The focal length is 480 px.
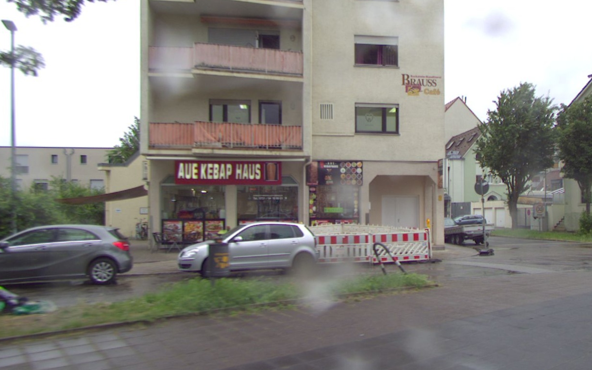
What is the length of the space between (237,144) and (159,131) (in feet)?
9.55

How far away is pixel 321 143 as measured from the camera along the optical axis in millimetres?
20101

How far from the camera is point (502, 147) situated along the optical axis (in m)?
35.2

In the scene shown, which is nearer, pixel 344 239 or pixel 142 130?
pixel 344 239

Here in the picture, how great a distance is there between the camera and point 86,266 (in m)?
12.0

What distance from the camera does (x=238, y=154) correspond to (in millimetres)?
18897

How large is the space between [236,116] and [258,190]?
5224 millimetres

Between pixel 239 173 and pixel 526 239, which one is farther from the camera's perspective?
pixel 526 239

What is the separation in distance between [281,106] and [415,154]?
5971 millimetres

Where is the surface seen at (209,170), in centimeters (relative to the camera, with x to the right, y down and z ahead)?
(-344, -53, 1972)

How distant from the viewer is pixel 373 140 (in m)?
20.2

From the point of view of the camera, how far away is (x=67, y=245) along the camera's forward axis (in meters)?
11.9

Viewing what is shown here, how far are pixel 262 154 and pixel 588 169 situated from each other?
2030cm

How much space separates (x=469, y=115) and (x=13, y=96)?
69328 millimetres

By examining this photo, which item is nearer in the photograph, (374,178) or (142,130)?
(142,130)

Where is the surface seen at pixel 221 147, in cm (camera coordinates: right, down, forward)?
(-273, -132, 1819)

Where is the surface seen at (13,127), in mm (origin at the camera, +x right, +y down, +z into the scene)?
(-8458, -1632, 15436)

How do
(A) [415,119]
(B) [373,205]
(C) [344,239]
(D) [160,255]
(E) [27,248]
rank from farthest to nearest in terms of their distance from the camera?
(B) [373,205] → (A) [415,119] → (D) [160,255] → (C) [344,239] → (E) [27,248]

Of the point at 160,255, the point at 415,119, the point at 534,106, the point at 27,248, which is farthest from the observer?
the point at 534,106

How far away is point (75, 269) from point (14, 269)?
1.21 meters

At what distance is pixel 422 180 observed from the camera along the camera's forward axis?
71.9 feet

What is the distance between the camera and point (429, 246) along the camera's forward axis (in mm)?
19868

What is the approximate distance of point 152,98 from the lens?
19.3 m
